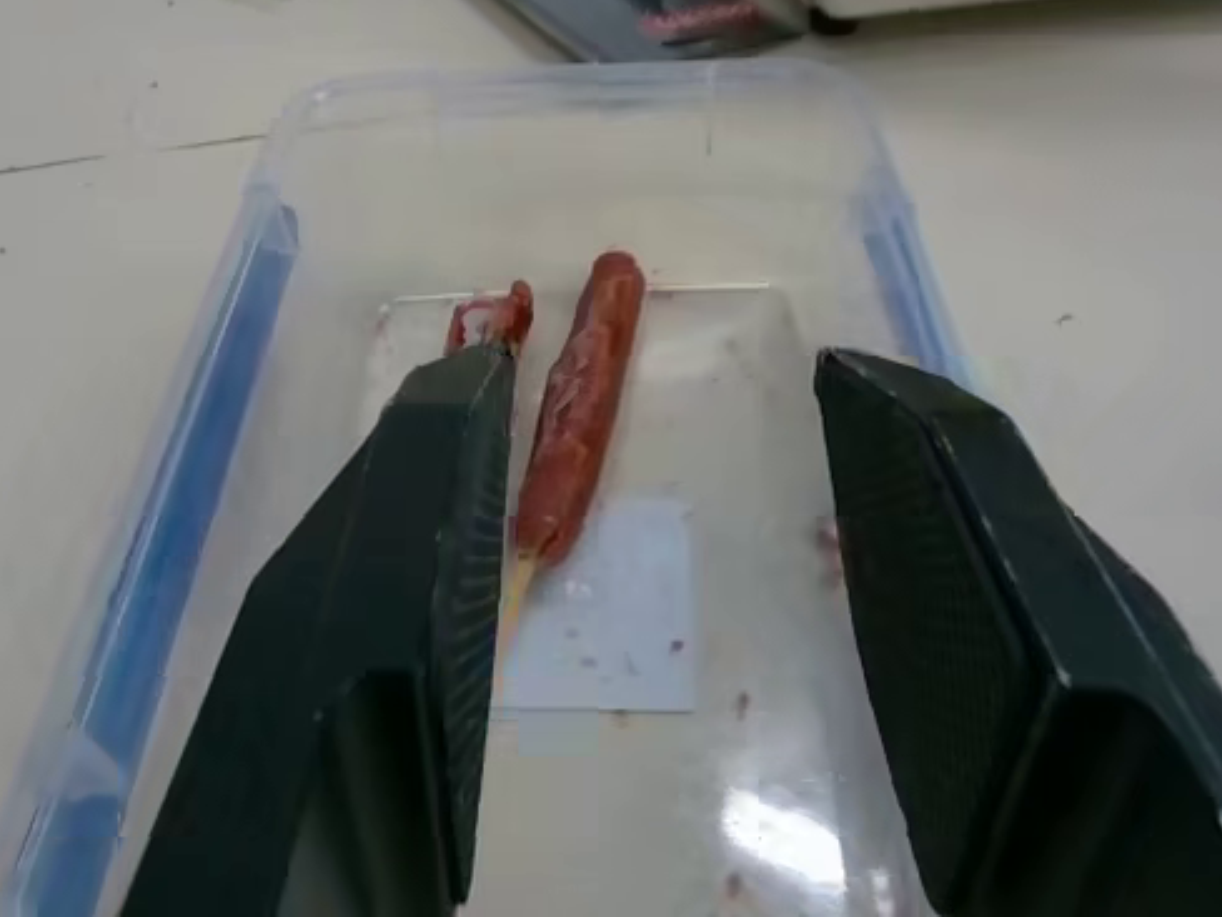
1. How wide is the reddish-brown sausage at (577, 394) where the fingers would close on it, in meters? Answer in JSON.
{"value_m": 0.018}
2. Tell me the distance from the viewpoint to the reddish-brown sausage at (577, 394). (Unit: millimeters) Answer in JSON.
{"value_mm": 224}
